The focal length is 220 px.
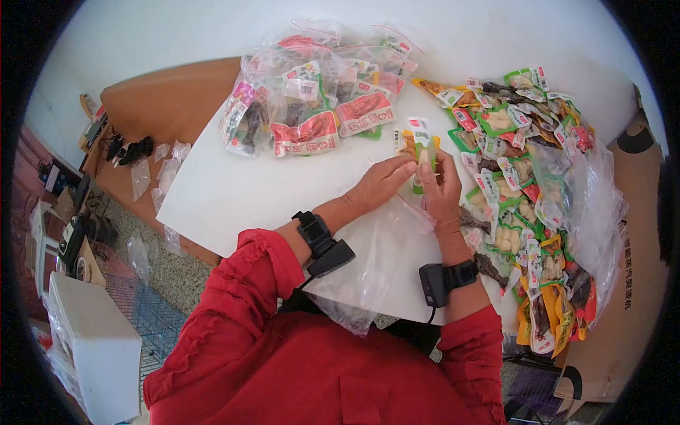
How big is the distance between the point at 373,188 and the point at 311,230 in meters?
0.107

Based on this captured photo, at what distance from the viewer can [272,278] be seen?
284 mm

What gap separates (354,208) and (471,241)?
224 millimetres

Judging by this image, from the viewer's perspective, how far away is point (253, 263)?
268 millimetres

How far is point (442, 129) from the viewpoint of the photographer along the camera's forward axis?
1.468 feet

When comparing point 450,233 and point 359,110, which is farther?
point 359,110

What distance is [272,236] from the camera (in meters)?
0.284

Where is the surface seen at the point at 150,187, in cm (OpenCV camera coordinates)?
(-112.9, -14.6, 89.2)

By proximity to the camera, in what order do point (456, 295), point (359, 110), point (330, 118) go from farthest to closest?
point (359, 110)
point (330, 118)
point (456, 295)

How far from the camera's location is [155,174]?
0.889m

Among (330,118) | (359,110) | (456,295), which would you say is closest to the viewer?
(456,295)

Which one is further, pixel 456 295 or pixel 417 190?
pixel 417 190

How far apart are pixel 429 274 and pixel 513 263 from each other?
0.220m

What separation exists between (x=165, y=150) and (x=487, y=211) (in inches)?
58.43

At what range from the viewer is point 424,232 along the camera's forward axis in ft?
1.195

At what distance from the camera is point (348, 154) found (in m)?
0.406

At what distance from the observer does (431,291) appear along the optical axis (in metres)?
0.298

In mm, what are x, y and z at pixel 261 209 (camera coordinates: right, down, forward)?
(-142, -6, 360)

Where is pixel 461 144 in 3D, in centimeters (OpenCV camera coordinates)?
(27.1, -15.5, 43.0)

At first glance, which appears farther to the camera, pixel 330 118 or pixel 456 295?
pixel 330 118

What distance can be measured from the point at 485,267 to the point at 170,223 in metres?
0.633

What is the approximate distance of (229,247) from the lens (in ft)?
1.113

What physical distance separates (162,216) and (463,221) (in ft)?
2.047
